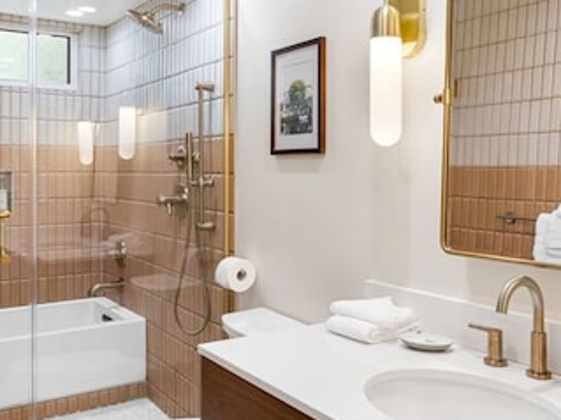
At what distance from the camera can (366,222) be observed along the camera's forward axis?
1.85m

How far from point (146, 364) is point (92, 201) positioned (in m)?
0.86

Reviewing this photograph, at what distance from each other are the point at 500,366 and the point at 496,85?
0.68 m

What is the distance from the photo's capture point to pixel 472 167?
151 centimetres

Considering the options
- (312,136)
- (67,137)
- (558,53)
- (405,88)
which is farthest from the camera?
(67,137)

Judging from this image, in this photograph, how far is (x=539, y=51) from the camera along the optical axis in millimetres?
1365

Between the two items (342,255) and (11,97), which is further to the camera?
(11,97)

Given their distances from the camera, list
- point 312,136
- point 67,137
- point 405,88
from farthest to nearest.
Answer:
point 67,137, point 312,136, point 405,88

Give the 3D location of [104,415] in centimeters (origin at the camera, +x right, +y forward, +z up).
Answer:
(-83, 280, -96)

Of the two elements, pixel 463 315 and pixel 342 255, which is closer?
pixel 463 315

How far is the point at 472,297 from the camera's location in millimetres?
1545

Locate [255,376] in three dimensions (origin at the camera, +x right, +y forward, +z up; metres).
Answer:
(-0.05, 1.30, -0.36)

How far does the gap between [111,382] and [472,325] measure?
196 cm

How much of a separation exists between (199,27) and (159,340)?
1.45m

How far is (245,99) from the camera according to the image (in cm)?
240

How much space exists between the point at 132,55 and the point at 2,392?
1719 millimetres

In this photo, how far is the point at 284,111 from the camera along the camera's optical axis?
7.10 ft

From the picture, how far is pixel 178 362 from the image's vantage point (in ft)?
8.99

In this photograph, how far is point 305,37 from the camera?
207cm

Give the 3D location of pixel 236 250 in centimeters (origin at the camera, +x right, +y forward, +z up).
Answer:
(-19, 252, -17)

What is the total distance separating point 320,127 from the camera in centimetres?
200

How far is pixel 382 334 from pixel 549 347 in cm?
40

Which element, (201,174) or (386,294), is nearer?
(386,294)
